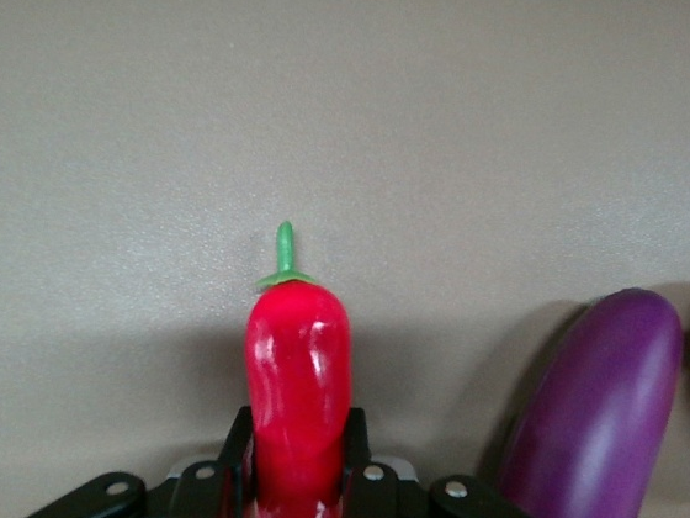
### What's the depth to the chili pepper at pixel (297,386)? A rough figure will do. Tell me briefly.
That's 134 mm.

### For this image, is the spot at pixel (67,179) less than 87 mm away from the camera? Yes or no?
no

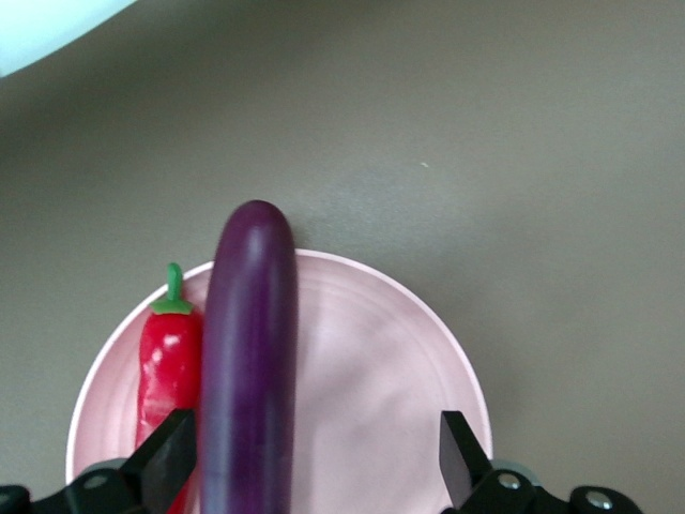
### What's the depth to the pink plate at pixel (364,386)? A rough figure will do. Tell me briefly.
That's 214 mm.

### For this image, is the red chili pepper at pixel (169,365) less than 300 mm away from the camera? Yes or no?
yes

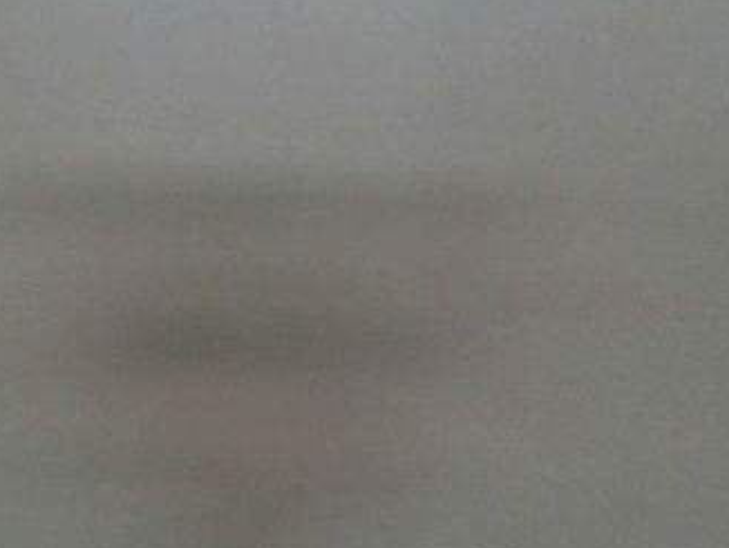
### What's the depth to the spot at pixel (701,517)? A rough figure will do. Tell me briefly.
That's 669 mm.

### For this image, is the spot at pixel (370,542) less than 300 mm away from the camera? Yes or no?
no

